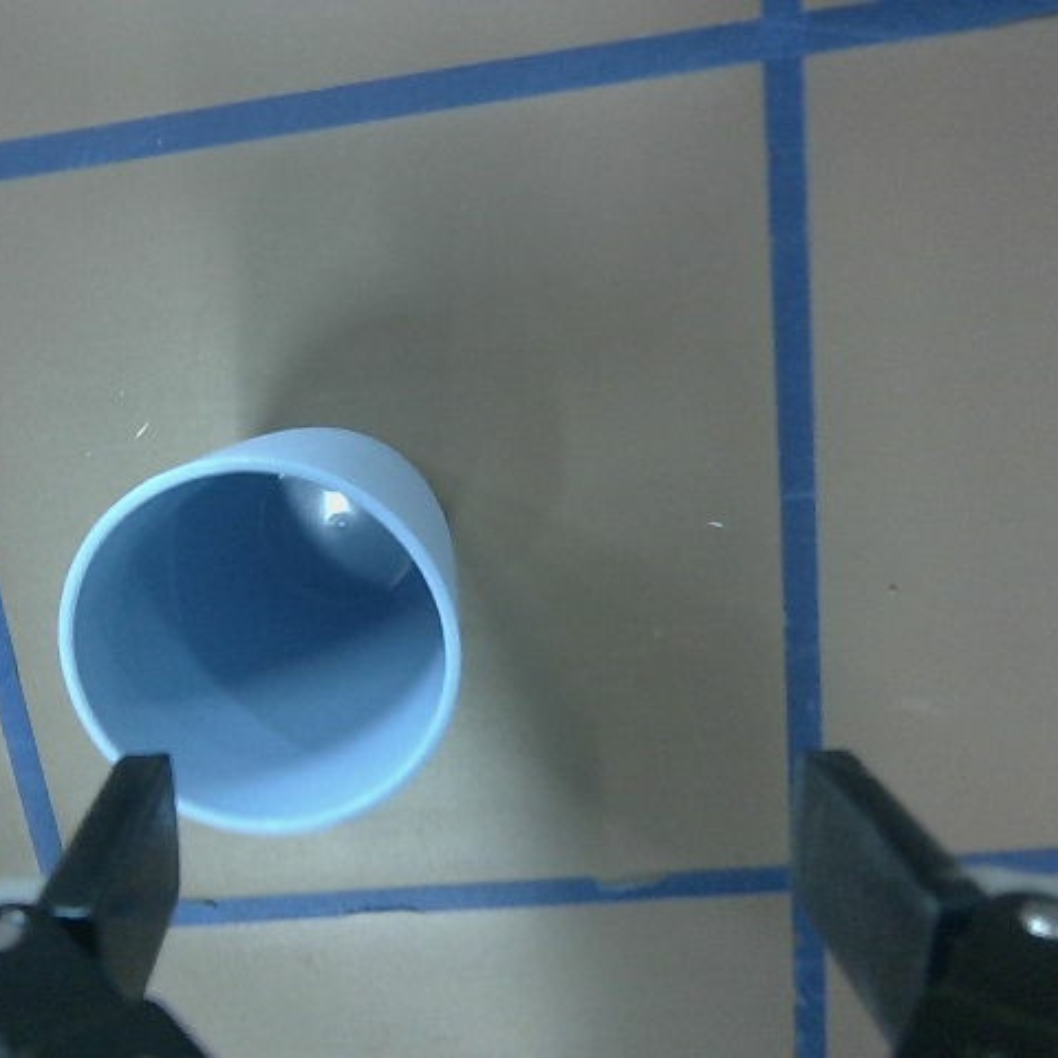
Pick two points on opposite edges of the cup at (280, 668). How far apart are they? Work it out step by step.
Actual size ≈ 7.6 cm
Opposite edges: (202, 459), (337, 820)
Apparent size = √((337 − 202)² + (820 − 459)²) = 385 px
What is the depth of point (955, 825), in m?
0.305
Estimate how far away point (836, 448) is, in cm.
28.0
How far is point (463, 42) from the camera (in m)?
0.263
